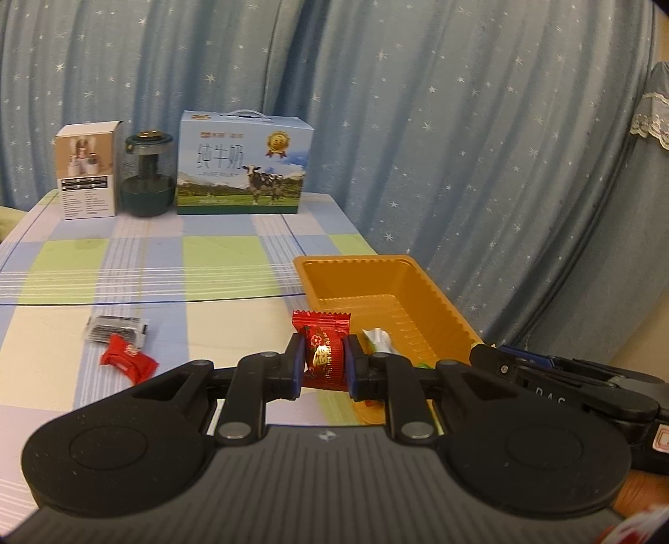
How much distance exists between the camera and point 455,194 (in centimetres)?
96.9

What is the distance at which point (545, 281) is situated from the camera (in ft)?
3.499

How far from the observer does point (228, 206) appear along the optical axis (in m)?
0.634

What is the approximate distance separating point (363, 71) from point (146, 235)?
0.657 m

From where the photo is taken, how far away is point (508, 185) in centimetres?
92.0

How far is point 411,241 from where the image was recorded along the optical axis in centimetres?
99.4

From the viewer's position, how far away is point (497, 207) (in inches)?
38.41

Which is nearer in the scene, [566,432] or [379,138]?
[566,432]

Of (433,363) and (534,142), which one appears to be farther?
(534,142)

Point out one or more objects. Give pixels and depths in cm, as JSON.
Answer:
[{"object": "orange tray", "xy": [379, 268], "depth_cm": 50.9}, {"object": "red candy", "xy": [323, 354], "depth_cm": 14.4}, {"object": "silver packet", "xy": [116, 329], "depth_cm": 31.5}, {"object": "small white box", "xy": [89, 170], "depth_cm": 46.0}, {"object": "blue milk carton box", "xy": [245, 170], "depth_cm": 60.5}, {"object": "dark green jar", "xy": [147, 184], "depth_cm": 52.7}]

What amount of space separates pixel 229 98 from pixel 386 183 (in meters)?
0.506

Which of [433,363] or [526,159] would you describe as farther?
[526,159]

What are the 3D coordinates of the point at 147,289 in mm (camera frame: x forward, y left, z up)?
(410, 266, -36)

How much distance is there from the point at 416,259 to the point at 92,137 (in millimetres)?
1044

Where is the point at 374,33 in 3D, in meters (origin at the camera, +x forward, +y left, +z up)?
(0.644, -0.125, 0.603)

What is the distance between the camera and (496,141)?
0.846 m

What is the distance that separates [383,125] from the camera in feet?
2.590

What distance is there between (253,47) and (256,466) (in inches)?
31.09
